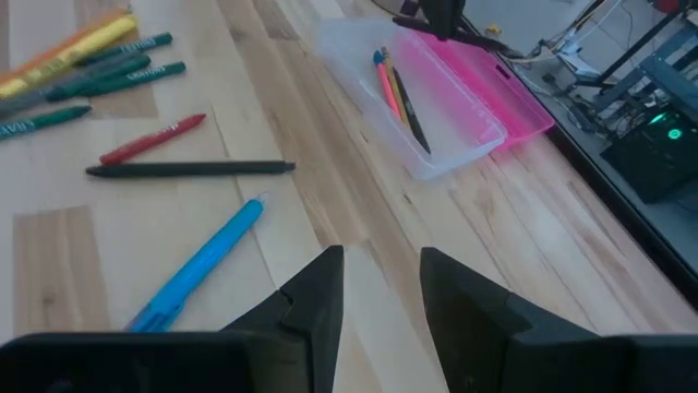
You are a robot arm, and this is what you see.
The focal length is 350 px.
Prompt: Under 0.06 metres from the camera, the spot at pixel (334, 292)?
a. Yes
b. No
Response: b

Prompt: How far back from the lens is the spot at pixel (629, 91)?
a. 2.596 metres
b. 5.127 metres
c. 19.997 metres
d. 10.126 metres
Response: a

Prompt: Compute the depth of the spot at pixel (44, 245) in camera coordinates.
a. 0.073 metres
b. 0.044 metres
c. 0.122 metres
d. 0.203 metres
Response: d

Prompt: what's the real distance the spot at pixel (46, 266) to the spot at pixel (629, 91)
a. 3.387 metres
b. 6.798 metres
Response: a

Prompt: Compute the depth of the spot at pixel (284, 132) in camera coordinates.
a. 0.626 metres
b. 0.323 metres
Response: b

